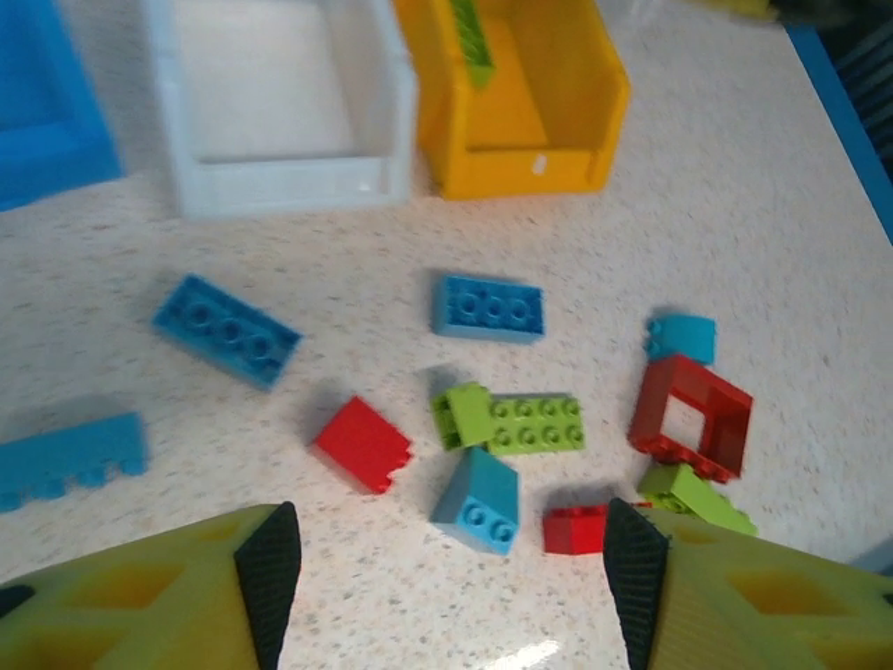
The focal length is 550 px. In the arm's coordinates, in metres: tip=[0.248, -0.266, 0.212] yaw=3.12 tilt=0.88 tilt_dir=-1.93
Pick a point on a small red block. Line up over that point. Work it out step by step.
Small red block: at (362, 444)
Going straight down, the gripper lands at: (305, 528)
Offset right in the image ≈ 0.019 m
Offset up in the image ≈ 0.039 m
Image right, in the arm's axes = (cos(yaw), sin(yaw)) = (cos(3.12), sin(3.12)) = (-1.000, 0.022)
Image up, in the arm's axes = (-sin(yaw), cos(yaw)) = (-0.022, -1.000)
Move = offset right × image right + offset up × image up = 0.019 × (-1.000, 0.022) + 0.039 × (-0.022, -1.000) = (-0.020, -0.039) m
Target = tip + move = (0.248, -0.266) + (-0.020, -0.039) = (0.228, -0.305) m
Length of the move = √((-0.020)² + (-0.039)²) = 0.044 m
Lined up before the move (within 0.02 m)? 0.044 ≥ 0.02, so no
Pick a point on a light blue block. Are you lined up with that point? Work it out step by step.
Light blue block: at (477, 503)
Going straight down, the gripper lands at: (305, 528)
Offset right in the image ≈ 0.076 m
Offset up in the image ≈ 0.013 m
Image right, in the arm's axes = (cos(yaw), sin(yaw)) = (cos(3.12), sin(3.12)) = (-1.000, 0.022)
Image up, in the arm's axes = (-sin(yaw), cos(yaw)) = (-0.022, -1.000)
Move = offset right × image right + offset up × image up = 0.076 × (-1.000, 0.022) + 0.013 × (-0.022, -1.000) = (-0.076, -0.011) m
Target = tip + move = (0.248, -0.266) + (-0.076, -0.011) = (0.172, -0.277) m
Length of the move = √((-0.076)² + (-0.011)²) = 0.077 m
Lined up (within 0.02 m)? 0.077 ≥ 0.02, so no
